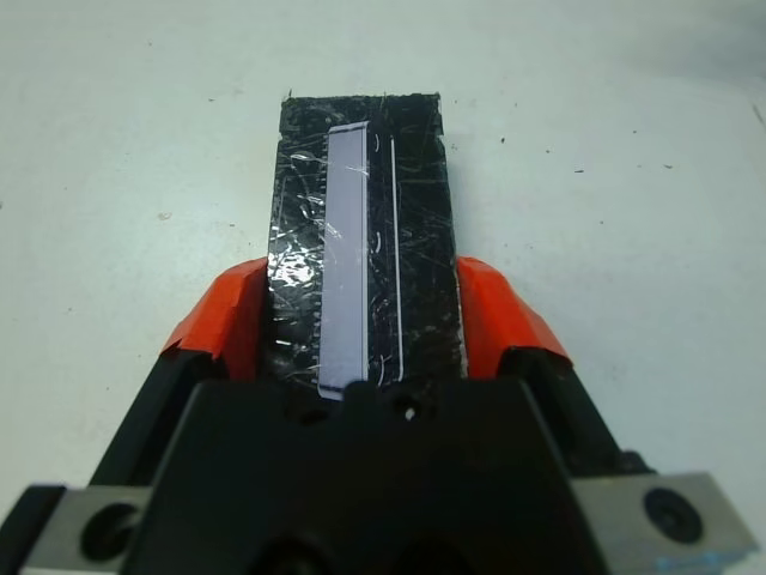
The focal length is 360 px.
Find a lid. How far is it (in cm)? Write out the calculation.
Position in the image: (358, 204)
Endpoints: (270, 250), (454, 243)
Apparent size = sqrt((454 - 270)**2 + (250 - 243)**2) = 184 px
Real size ~ 6.2 cm
Distance = focal length * real size / apparent size = 360 * 6.2 / 184 = 12.1 cm
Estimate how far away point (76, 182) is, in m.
0.17
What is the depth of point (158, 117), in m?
0.19
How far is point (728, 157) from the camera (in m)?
0.17
